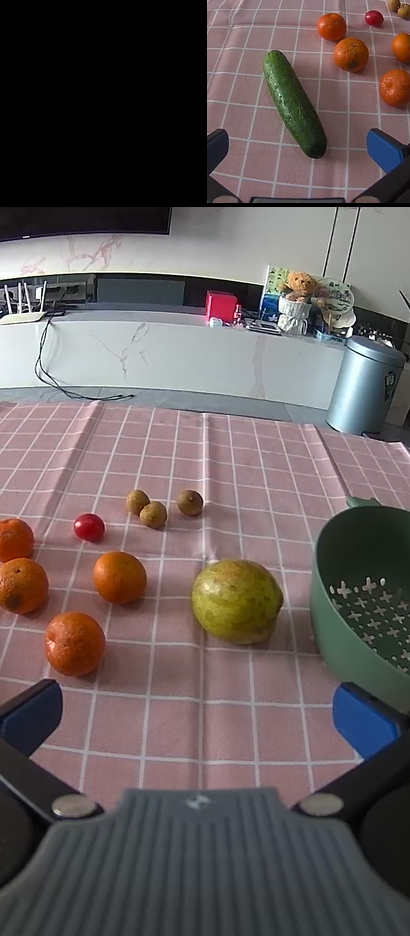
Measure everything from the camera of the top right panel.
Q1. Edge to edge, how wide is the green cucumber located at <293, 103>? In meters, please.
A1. About 0.038 meters across.

